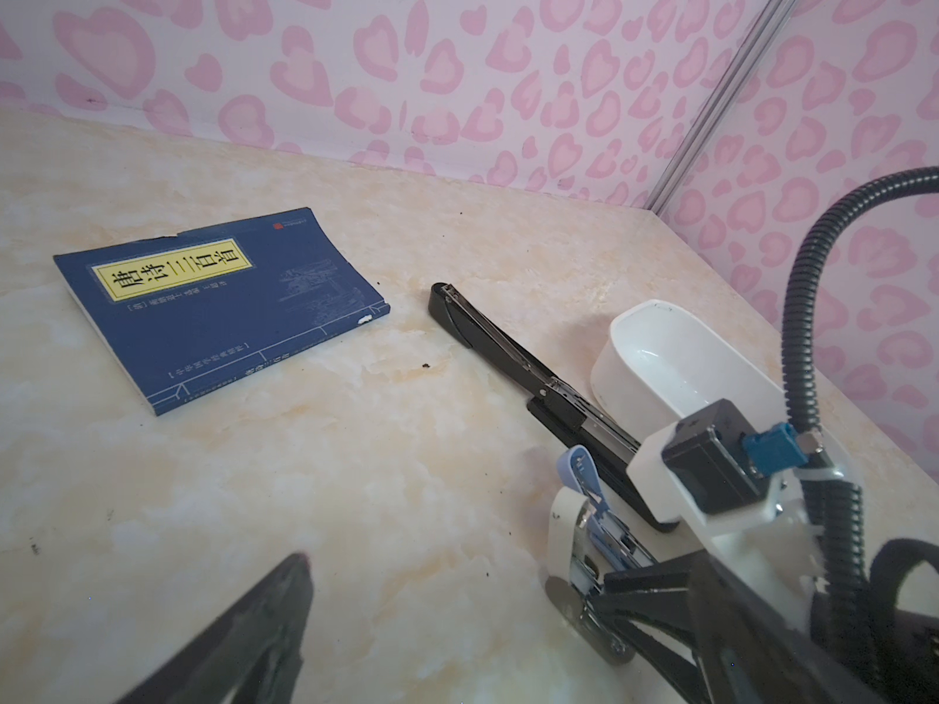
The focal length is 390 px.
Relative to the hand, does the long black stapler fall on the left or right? Right, that's it.
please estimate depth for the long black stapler That's 343 mm.
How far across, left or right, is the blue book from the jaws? Estimate: 210 mm to the left.
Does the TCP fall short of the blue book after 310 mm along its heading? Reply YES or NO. NO
